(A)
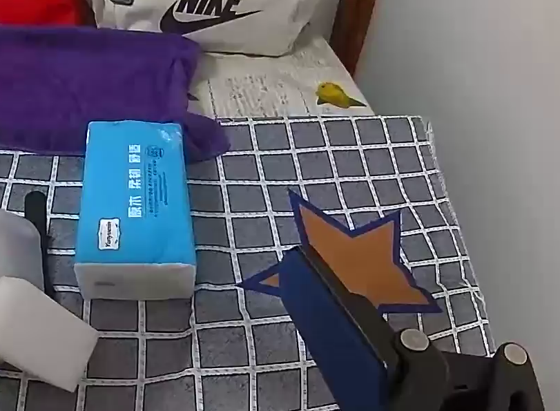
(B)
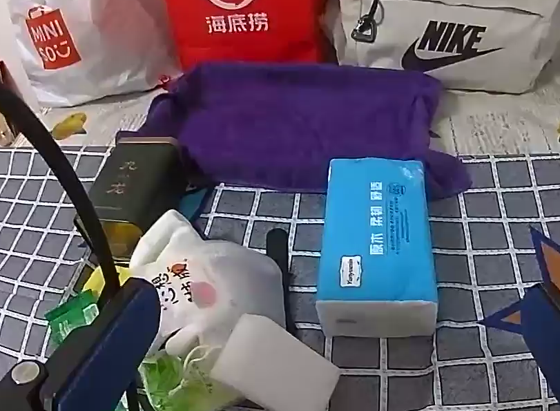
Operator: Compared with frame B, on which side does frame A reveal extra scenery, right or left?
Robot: right
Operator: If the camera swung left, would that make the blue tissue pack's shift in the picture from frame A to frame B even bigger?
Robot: yes
